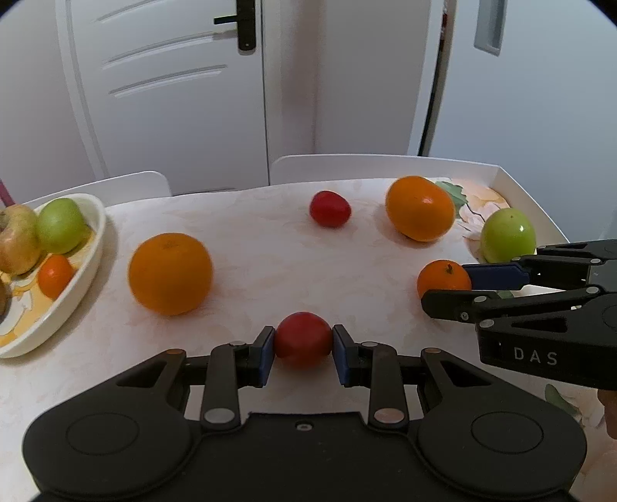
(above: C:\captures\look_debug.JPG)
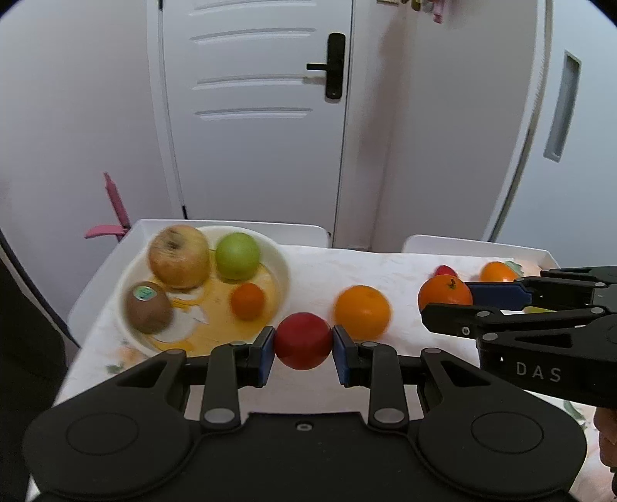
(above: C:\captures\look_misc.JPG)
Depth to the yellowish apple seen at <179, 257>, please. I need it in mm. The depth is 273 mm.
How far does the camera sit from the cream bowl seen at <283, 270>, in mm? Maybe 316 mm.
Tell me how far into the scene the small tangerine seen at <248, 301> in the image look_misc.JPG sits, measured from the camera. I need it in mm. Depth: 269 mm.
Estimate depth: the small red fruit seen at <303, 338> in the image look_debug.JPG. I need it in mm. Its depth is about 135 mm.
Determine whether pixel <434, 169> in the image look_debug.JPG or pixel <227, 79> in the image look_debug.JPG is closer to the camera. The closer one is pixel <434, 169> in the image look_debug.JPG.
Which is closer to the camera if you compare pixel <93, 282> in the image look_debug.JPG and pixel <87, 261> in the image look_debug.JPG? Pixel <87, 261> in the image look_debug.JPG, I think.
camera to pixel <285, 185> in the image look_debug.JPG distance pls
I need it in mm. 271 mm, roughly.
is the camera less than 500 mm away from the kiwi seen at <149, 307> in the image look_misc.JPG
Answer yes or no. Yes.
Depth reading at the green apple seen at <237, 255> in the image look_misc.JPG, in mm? It's roughly 300 mm from the lens.
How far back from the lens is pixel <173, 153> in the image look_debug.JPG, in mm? Roughly 1042 mm from the viewpoint.
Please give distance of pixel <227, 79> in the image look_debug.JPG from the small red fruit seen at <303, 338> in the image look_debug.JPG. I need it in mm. I'd say 1052 mm.
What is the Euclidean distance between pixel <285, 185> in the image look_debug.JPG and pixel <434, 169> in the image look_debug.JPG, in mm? Straight line: 160 mm.
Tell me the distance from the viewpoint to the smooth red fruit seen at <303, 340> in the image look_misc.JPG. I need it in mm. I'd estimate 134 mm.
